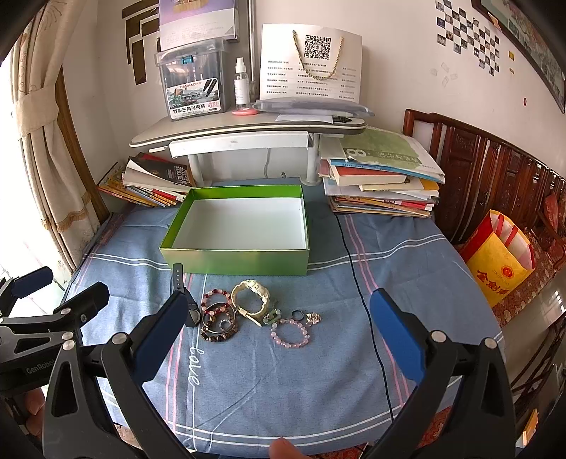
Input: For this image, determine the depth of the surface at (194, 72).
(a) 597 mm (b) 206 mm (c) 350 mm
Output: c
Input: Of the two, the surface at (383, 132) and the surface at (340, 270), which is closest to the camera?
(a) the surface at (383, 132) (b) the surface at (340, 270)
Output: b
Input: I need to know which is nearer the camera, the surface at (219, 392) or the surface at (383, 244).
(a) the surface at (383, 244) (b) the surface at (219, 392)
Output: b
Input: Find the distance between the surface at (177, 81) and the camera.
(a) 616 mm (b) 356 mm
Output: b
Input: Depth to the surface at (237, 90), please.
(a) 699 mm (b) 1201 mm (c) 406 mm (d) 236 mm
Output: c
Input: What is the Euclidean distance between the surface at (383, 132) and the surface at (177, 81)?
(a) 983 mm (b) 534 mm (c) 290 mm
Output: b
